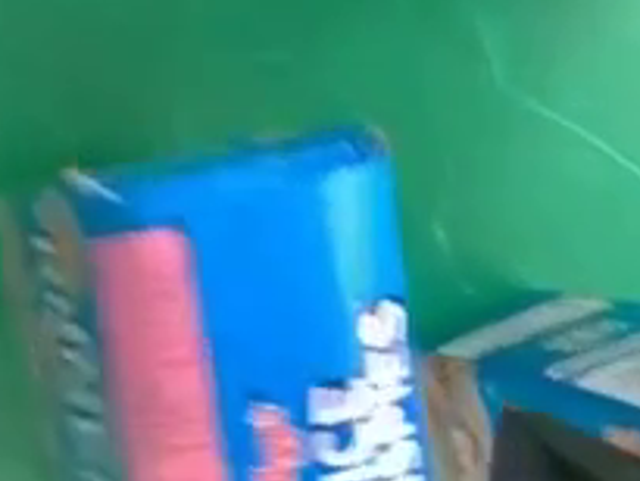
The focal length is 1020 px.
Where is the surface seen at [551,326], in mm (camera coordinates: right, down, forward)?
(52, 20, 247)

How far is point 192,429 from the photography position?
0.406 feet

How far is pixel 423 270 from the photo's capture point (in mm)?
268

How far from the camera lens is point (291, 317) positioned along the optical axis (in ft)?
0.41

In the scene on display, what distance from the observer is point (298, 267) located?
125mm

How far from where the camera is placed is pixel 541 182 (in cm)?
27.9

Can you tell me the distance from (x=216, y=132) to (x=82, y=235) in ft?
0.41

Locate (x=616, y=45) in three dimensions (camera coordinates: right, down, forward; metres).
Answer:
(0.075, -0.051, 0.285)

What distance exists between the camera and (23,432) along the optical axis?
0.771ft

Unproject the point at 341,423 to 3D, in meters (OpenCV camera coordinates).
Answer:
(0.002, 0.023, 0.127)

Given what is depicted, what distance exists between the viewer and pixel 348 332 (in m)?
0.13

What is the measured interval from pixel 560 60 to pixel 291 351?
0.18m

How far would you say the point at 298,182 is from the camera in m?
0.12

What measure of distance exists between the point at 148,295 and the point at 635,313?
5.65 inches

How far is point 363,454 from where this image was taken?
0.13m

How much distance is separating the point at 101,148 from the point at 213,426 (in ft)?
0.43
